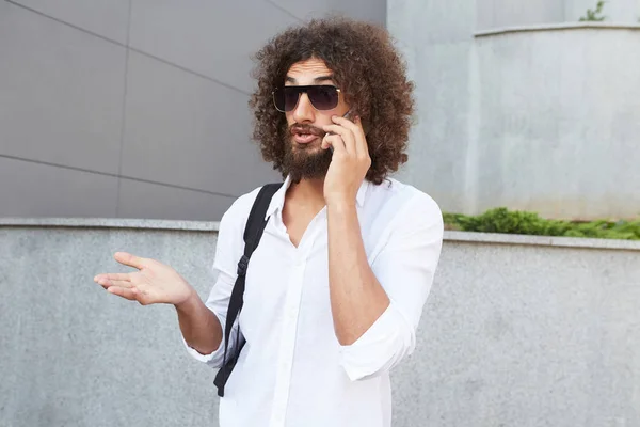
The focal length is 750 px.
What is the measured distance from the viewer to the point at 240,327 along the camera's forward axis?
2062 mm

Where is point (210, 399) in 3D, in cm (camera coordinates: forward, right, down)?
(464, -68, 115)

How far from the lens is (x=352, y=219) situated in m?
1.78

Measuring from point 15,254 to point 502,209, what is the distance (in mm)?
4253

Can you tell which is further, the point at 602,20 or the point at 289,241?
the point at 602,20

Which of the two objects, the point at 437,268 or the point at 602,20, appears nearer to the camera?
the point at 437,268

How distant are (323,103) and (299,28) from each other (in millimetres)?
436

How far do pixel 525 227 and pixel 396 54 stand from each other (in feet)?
14.6

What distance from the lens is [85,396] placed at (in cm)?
481

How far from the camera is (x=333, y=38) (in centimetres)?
225

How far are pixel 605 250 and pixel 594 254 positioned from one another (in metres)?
0.07

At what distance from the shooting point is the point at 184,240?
15.7 feet

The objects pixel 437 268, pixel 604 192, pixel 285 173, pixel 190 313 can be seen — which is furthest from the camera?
pixel 604 192

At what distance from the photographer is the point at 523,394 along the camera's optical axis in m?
4.61

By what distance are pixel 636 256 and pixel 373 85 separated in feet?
10.3

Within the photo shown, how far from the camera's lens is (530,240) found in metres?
4.70

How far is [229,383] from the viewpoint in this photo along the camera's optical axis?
6.61 ft

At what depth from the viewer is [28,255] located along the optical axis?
494cm

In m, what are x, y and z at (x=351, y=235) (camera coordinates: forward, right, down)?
(1.75, 0.07, 0.05)

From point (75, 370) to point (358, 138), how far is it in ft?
11.7

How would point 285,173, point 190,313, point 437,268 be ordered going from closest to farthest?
point 190,313 → point 285,173 → point 437,268

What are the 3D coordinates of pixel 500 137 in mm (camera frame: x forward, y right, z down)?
(10422, 2513, -1060)

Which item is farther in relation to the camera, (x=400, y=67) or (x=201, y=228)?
(x=201, y=228)
